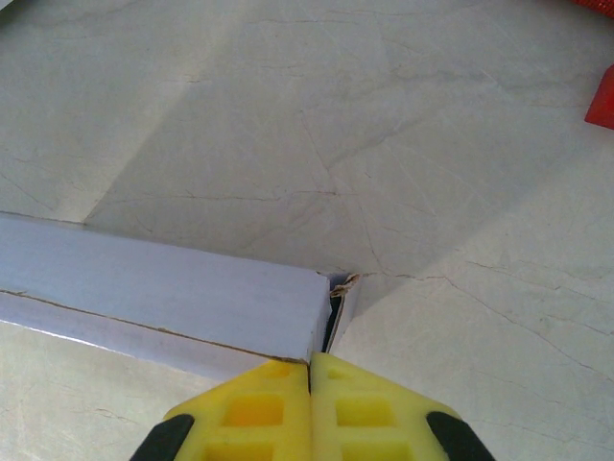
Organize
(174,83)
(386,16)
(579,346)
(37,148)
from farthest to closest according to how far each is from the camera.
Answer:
(37,148), (174,83), (386,16), (579,346)

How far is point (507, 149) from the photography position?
0.715 ft

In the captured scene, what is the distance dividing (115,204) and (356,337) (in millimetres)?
190

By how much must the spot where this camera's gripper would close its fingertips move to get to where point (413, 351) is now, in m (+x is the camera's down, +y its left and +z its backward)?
(0.036, -0.065, -0.130)

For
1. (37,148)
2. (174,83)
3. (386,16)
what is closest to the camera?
(386,16)

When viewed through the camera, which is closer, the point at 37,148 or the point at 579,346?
the point at 579,346

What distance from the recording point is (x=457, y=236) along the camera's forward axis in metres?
0.221

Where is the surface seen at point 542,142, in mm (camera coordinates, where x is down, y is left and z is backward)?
(-51, -138, -214)

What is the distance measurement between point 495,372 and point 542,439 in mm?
42

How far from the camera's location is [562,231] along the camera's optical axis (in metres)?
0.210

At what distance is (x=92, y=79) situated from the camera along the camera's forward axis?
0.277m

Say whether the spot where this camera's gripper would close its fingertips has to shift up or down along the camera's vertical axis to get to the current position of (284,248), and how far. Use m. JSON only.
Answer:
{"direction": "up", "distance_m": 0.025}

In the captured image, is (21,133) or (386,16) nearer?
(386,16)

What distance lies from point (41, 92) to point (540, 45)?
1.130 feet

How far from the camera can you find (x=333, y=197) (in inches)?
9.33

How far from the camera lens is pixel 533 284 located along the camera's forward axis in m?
0.212

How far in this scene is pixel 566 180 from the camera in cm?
21.1

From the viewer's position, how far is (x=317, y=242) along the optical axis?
23.8 cm

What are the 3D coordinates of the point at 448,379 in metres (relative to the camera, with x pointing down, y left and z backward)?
(0.086, -0.085, -0.219)

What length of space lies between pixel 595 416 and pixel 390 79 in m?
0.223

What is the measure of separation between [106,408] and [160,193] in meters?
0.156

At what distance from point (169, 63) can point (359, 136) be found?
0.477 ft

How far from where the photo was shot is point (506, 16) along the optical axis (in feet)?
0.726

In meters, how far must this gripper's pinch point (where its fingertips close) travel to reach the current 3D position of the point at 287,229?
0.154

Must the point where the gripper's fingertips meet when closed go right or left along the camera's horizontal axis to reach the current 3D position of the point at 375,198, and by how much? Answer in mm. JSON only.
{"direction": "right", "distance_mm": 43}

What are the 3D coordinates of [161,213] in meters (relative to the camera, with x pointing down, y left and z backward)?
(-0.013, 0.097, -0.260)

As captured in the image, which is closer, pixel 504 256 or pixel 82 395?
pixel 504 256
